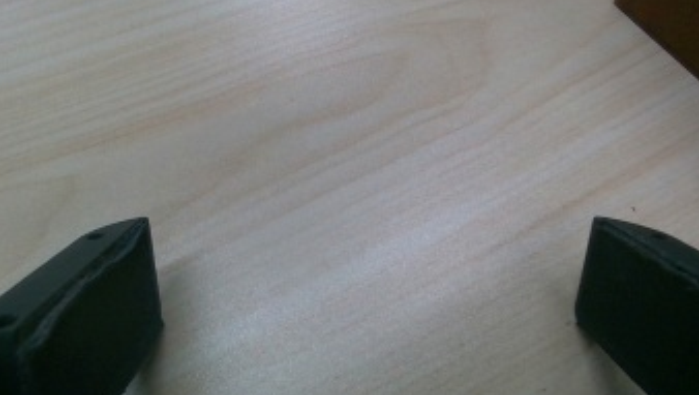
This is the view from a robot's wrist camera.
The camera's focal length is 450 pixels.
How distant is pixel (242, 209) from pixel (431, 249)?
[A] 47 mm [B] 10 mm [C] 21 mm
A
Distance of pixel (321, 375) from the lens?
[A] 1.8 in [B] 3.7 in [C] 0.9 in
B
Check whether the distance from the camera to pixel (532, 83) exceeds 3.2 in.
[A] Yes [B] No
A
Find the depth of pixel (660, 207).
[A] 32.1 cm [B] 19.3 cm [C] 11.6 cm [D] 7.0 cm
C
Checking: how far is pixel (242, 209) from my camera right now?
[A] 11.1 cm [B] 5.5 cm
A
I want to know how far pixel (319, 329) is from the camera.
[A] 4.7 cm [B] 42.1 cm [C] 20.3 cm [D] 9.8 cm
D
